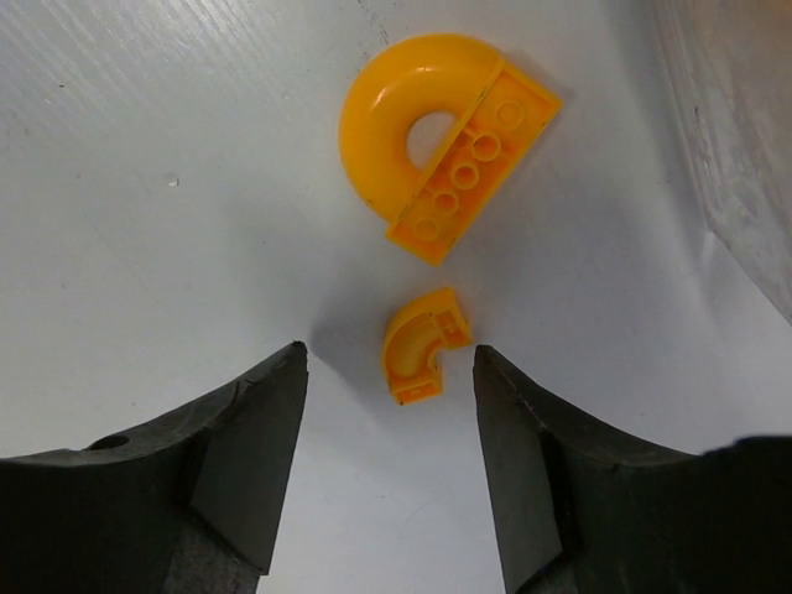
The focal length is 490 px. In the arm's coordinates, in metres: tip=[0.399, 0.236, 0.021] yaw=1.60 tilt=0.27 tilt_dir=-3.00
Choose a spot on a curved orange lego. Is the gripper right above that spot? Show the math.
Curved orange lego: at (430, 324)
Going straight down, the gripper lands at: (388, 353)
Offset right in the picture ≈ 0.012 m
Offset up in the picture ≈ 0.013 m
Picture right, in the arm's axes = (cos(yaw), sin(yaw)) = (cos(1.60), sin(1.60)) = (-0.029, 1.000)
Picture up, in the arm's axes = (-sin(yaw), cos(yaw)) = (-1.000, -0.029)
Move = offset right × picture right + offset up × picture up = 0.012 × (-0.029, 1.000) + 0.013 × (-1.000, -0.029) = (-0.013, 0.012) m
Target = tip + move = (0.399, 0.236) + (-0.013, 0.012) = (0.386, 0.248) m
Distance to move = √((-0.013)² + 0.012²) = 0.018 m
Lined up (within 0.02 m)? 0.018 < 0.02, so yes
